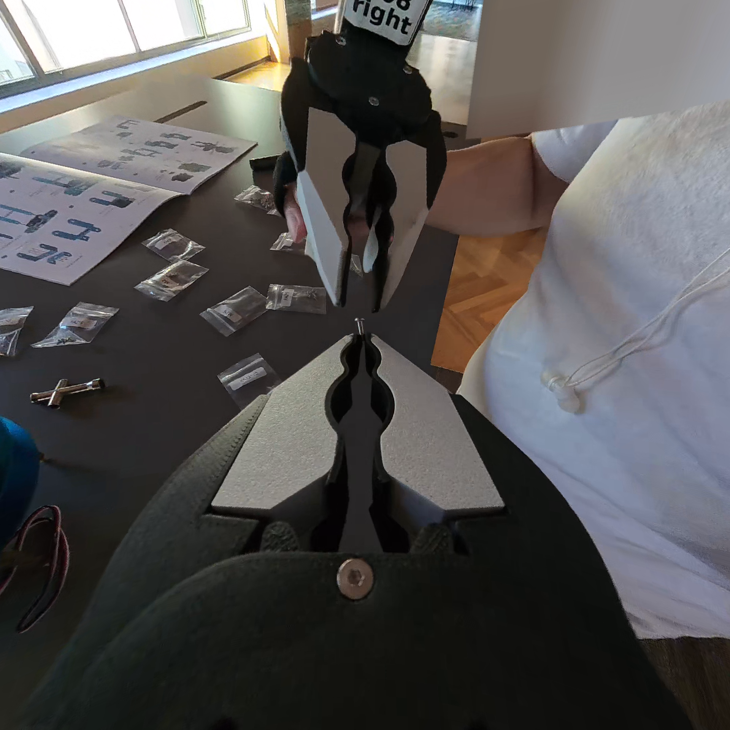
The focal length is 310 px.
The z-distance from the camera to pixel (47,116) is 260 centimeters.
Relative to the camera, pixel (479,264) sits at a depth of 215 centimeters.
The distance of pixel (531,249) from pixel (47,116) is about 414 centimeters.
